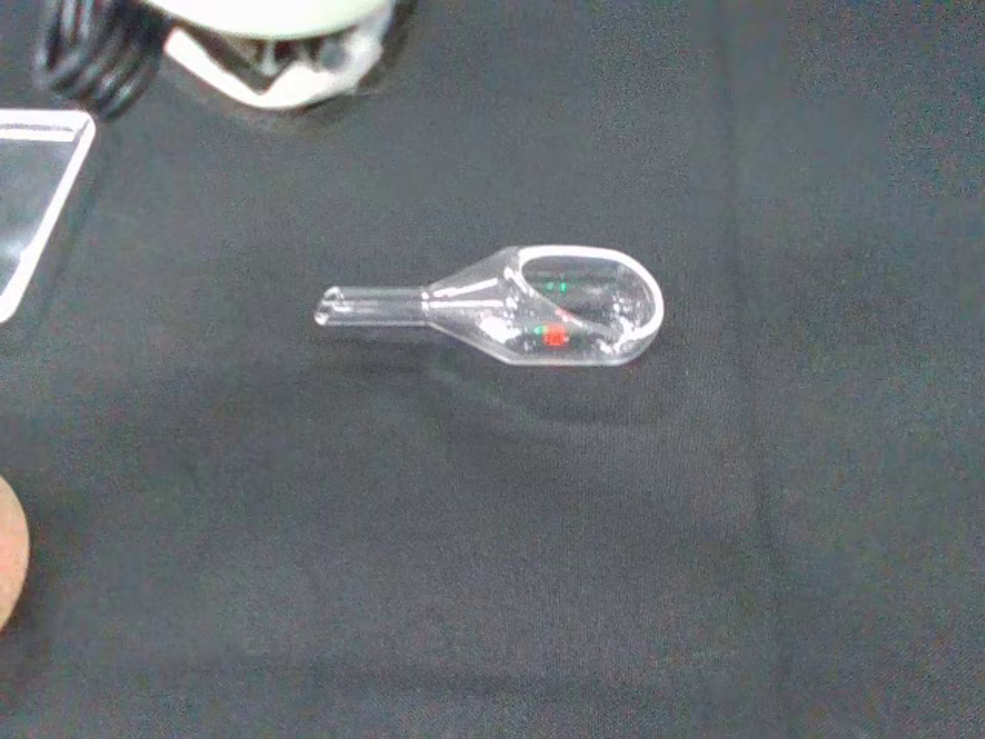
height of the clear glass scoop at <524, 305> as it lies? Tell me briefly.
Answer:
It's 1.1 inches tall.
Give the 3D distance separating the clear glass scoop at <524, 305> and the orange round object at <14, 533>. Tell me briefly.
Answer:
Straight line: 6.1 inches.
